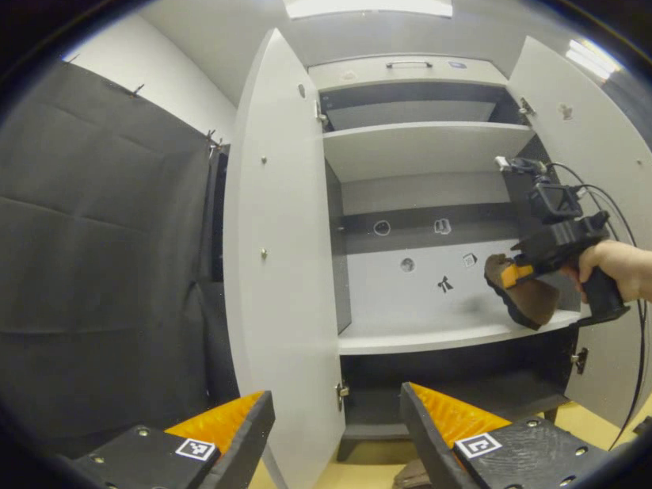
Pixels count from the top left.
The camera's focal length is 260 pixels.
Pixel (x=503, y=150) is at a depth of 45.3 centimeters.
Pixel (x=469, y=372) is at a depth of 48.8 centimeters.
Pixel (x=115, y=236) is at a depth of 63.9 centimeters.
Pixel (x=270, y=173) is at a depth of 24.2 centimeters.
